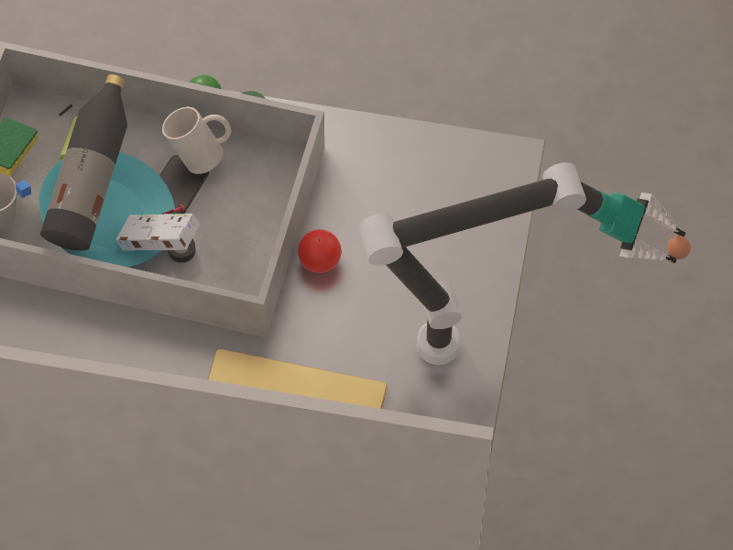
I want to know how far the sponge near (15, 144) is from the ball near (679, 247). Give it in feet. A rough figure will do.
4

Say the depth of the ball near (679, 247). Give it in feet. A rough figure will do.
13

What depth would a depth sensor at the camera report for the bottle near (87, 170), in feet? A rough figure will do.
13

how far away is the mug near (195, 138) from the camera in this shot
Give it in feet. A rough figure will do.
14

